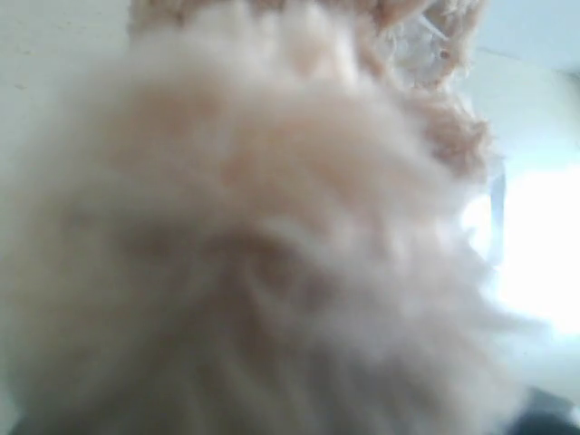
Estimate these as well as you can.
**What's the distance from my viewpoint to the point at column 510, row 62? (Unit: inches)**
32.2

**Which is nearer to us in this shot, the point at column 518, row 62 or the point at column 77, row 53?**
point at column 77, row 53

**The point at column 77, row 53 to the point at column 518, row 62, how far? (Unit: inches)**
32.0

